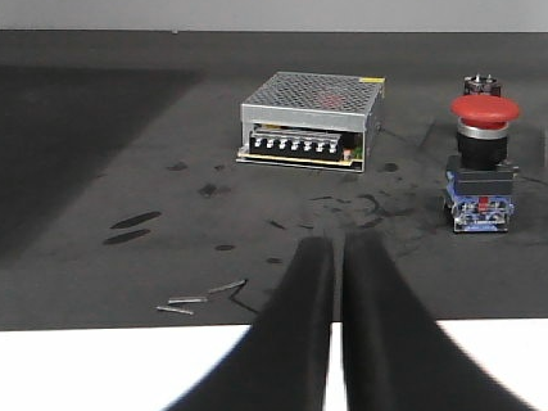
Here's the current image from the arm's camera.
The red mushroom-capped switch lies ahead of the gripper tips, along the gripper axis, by 229 mm.
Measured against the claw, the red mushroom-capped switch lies right.
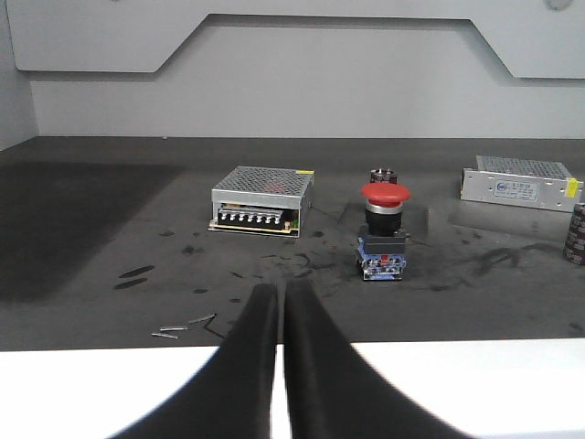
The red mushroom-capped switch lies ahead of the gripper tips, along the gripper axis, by 229 mm.
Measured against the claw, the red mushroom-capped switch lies right.
